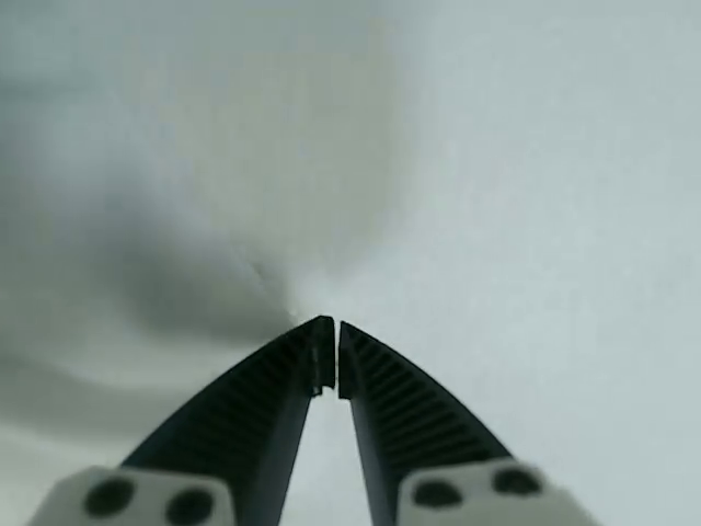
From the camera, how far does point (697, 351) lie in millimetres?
164

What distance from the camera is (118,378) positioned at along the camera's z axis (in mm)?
140

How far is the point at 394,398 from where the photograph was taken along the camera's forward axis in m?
0.10

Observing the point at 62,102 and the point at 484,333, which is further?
the point at 484,333

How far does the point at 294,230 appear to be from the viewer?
5.25 inches

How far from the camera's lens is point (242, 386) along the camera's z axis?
0.10 meters

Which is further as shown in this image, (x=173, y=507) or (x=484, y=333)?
(x=484, y=333)

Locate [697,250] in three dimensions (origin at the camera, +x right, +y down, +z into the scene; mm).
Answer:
(108, -2, 153)

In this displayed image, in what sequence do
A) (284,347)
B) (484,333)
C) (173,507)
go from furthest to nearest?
(484,333), (284,347), (173,507)

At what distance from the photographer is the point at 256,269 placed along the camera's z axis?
135 mm

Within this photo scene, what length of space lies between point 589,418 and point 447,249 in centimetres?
8.0

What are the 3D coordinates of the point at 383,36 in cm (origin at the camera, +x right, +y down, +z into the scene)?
(1.0, -5.4, 12.2)

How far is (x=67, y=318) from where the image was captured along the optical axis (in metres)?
0.13

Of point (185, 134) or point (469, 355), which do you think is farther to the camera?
point (469, 355)

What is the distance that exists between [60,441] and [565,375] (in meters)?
0.15

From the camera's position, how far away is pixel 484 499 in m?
0.07

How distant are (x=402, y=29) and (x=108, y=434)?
137mm

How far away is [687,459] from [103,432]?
0.20 metres

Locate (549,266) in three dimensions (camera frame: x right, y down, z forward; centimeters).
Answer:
(6.0, 0.3, 14.7)

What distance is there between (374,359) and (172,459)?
0.05 meters

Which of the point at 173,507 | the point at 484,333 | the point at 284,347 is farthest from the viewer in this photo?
the point at 484,333

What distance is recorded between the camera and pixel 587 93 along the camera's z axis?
0.13 meters

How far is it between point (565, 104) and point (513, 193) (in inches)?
1.04
